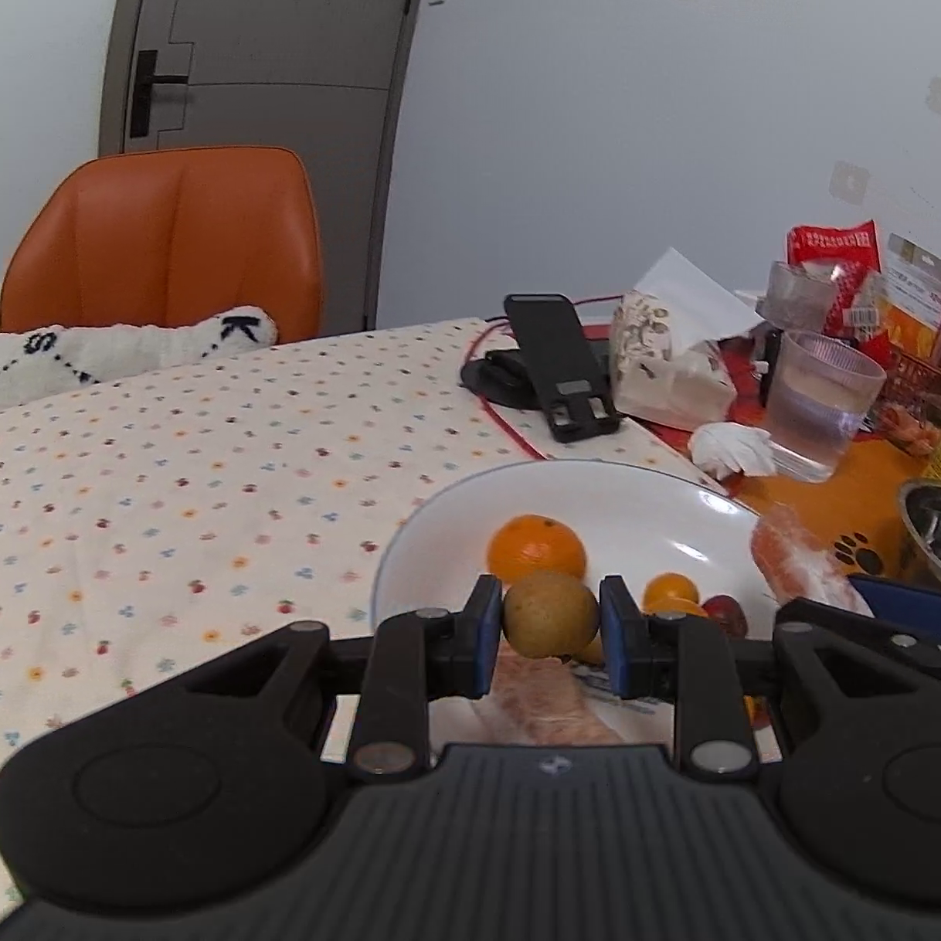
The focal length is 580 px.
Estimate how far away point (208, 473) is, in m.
0.288
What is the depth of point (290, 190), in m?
0.588
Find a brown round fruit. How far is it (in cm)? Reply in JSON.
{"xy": [548, 607], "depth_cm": 14.2}
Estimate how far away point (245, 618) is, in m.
0.214
